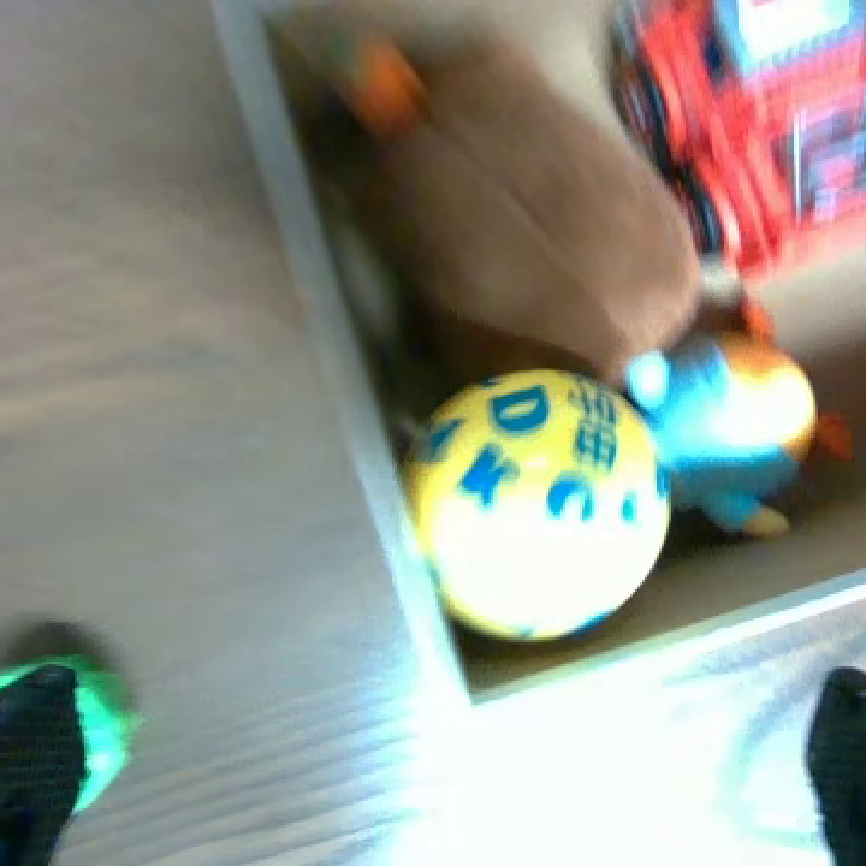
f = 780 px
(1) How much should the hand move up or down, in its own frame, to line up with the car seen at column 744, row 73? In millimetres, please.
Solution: up: 67 millimetres
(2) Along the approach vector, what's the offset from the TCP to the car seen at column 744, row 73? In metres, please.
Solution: roughly 0.168 metres
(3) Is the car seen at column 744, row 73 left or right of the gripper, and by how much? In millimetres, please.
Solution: right: 86 millimetres
